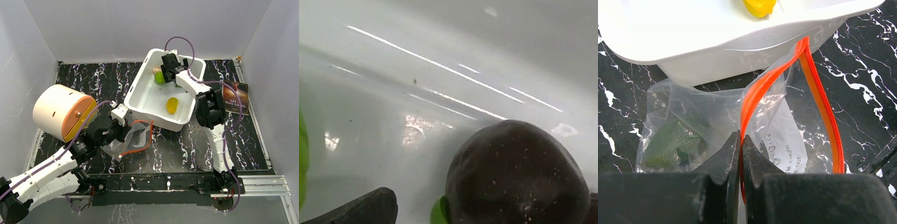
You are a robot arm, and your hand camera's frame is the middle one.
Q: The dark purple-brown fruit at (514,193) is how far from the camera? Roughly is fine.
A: 0.14 m
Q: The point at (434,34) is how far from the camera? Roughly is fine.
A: 0.20 m
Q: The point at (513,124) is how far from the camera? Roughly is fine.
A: 0.16 m
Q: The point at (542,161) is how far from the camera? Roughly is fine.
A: 0.15 m
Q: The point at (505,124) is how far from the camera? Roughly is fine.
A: 0.16 m
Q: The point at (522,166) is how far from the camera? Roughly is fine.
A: 0.15 m
